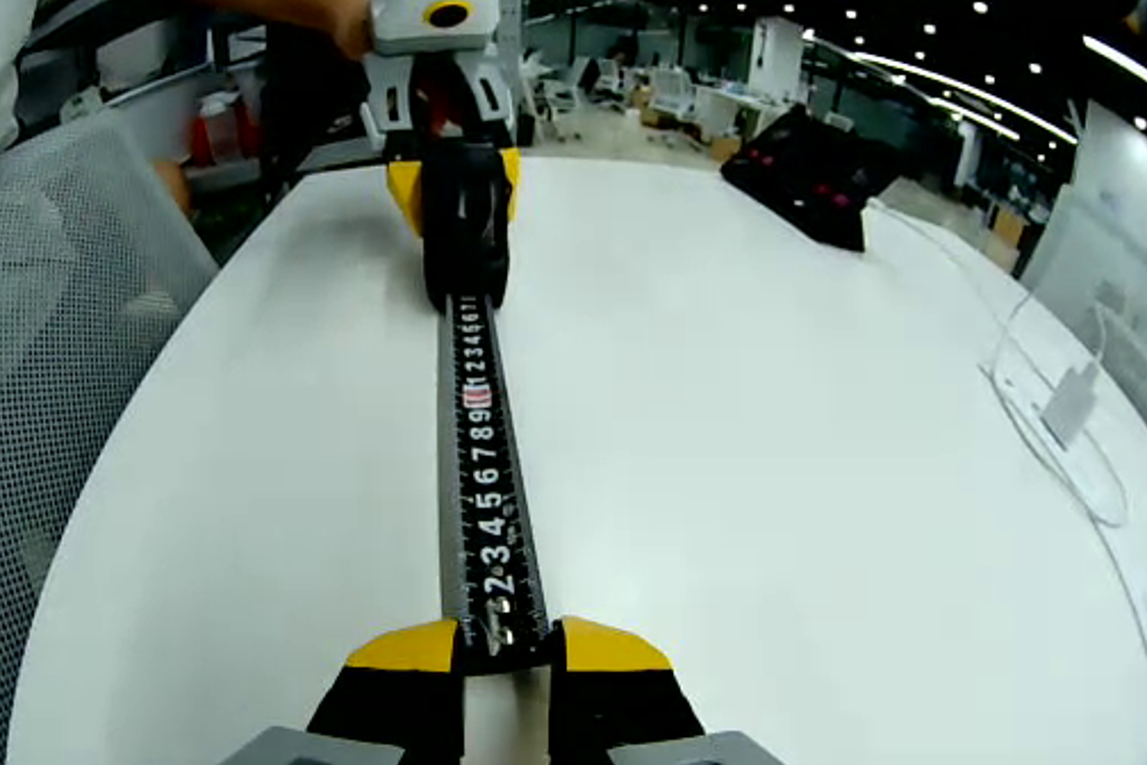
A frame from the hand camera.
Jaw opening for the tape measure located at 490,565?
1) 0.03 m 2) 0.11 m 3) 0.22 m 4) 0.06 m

1

